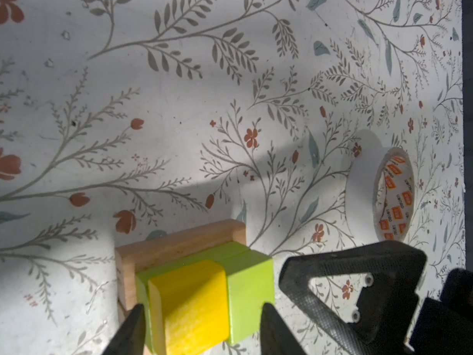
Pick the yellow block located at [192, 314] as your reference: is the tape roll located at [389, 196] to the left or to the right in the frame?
right

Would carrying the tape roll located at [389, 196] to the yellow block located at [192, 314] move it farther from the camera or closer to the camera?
closer

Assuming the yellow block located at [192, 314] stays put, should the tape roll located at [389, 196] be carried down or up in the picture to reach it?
down

